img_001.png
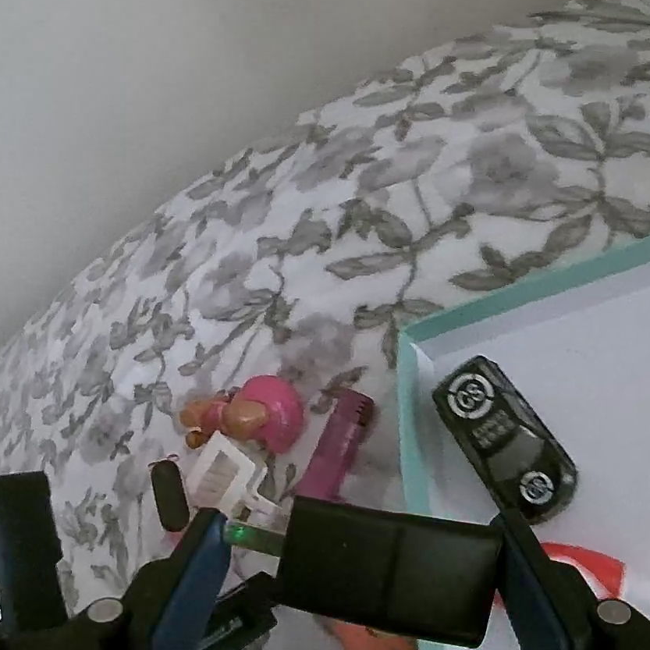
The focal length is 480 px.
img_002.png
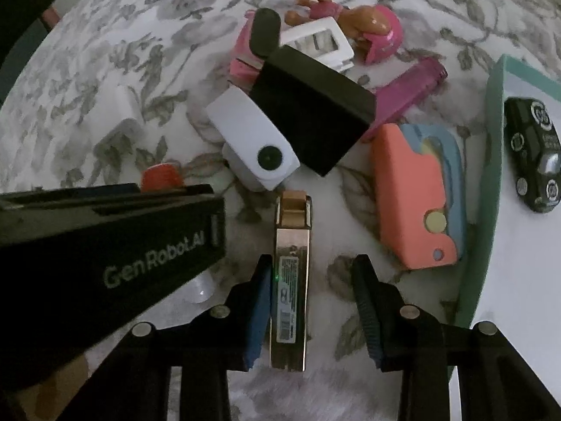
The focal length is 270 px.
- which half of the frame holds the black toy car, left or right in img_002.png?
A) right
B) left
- A) right
